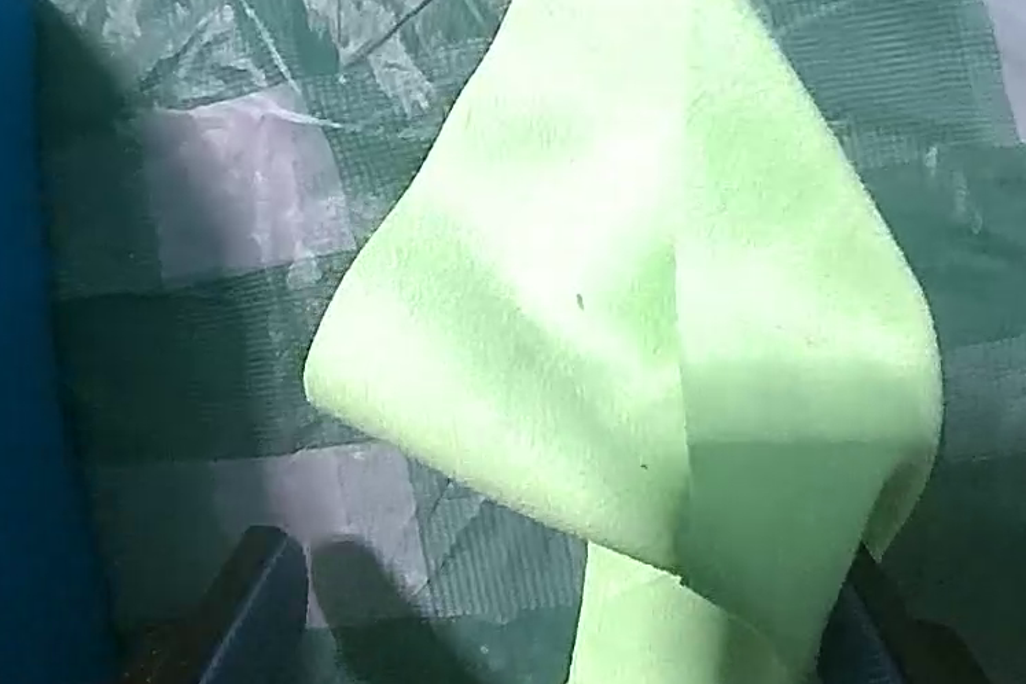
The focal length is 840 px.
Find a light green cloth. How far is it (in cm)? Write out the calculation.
Position in the image: (632, 304)
Endpoints: (349, 270), (847, 564)
Size in pixels = sqrt((847 - 349)^2 + (564 - 270)^2) = 578 px
Real size: about 7.1 cm
Distance = focal length * real size / size in pixels = 840 * 7.1 / 578 = 10.3 cm
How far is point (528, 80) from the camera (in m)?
0.114
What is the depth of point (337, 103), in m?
0.120
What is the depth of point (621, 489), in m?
0.093
